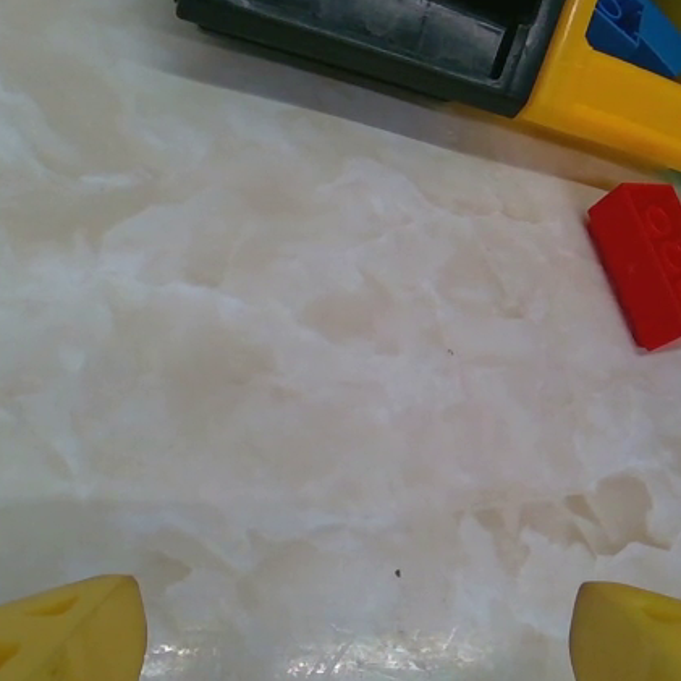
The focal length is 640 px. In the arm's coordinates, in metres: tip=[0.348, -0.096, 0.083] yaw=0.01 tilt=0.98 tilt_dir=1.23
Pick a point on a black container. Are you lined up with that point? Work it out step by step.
Black container: at (455, 42)
Spot straight below the gripper: (227, 635)
Gap right in the image ≈ 0.047 m
Gap up in the image ≈ 0.179 m
Image right, in the arm's axes = (cos(yaw), sin(yaw)) = (cos(0.01), sin(0.01)) = (1.000, 0.010)
Image up, in the arm's axes = (-sin(yaw), cos(yaw)) = (-0.010, 1.000)
Move = gap right * image right + gap up * image up = 0.047 * (1.000, 0.010) + 0.179 * (-0.010, 1.000) = (0.045, 0.179) m
New position = tip + move = (0.348, -0.096) + (0.045, 0.179) = (0.393, 0.083) m
Distance to move = sqrt(0.045^2 + 0.179^2) = 0.185 m
Lined up (within 0.02 m)? 0.185 >= 0.02, so no
